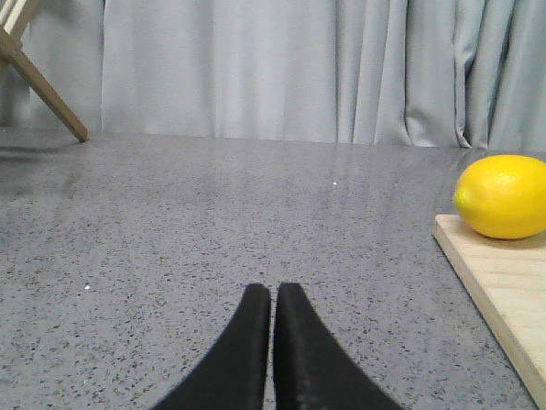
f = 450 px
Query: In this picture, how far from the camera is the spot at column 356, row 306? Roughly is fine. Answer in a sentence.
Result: The camera is 30 cm from the spot at column 356, row 306.
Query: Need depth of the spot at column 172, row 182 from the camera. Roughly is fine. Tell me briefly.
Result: Somewhere near 51 cm.
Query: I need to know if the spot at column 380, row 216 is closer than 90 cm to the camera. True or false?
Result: True
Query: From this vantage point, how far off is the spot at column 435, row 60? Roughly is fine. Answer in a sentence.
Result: I'd say 65 cm.
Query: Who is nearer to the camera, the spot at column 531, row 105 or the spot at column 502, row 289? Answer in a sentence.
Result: The spot at column 502, row 289 is closest.
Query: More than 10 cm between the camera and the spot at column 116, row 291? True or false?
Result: True
